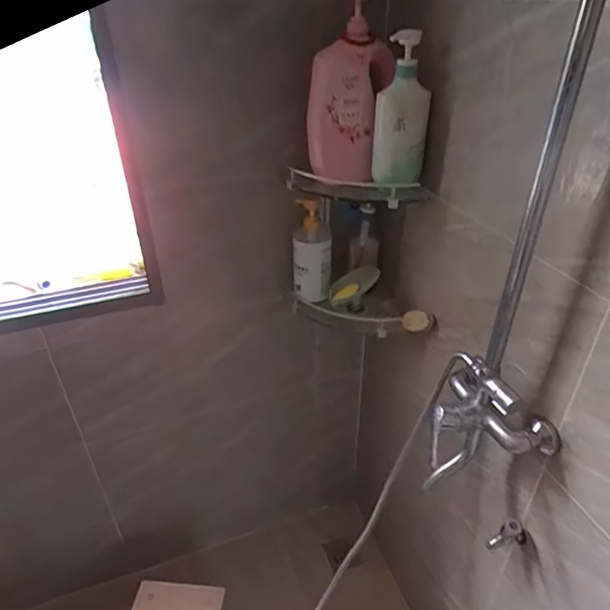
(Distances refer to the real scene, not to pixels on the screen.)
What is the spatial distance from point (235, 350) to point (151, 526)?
0.587 meters

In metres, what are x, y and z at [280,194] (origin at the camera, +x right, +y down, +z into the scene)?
(-0.061, -0.275, 1.198)

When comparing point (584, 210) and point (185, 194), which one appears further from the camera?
point (185, 194)

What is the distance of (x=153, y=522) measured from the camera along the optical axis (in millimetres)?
1298

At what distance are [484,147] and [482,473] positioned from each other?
57.6 centimetres

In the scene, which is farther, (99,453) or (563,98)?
(99,453)

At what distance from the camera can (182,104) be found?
0.632 m

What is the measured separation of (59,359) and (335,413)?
0.701 metres

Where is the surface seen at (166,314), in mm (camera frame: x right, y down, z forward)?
(-285, 19, 992)

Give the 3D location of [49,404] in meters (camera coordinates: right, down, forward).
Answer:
(-0.524, 0.205, 0.991)

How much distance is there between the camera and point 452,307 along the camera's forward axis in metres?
0.905

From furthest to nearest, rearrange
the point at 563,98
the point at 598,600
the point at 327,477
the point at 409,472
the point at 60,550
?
the point at 327,477 > the point at 60,550 > the point at 409,472 > the point at 598,600 > the point at 563,98

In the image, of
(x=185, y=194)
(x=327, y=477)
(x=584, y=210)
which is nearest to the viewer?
(x=584, y=210)

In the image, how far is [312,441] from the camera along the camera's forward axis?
1.365m

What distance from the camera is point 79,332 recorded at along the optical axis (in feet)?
3.105

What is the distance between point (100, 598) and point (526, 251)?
4.656 feet

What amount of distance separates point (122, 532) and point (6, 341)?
2.180 feet

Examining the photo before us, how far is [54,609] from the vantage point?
4.251 ft

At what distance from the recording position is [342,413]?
133.0 centimetres

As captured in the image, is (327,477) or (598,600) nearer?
(598,600)

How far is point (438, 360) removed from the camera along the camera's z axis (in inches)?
37.83

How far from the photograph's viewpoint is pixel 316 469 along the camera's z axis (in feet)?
4.693

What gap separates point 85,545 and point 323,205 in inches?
41.64
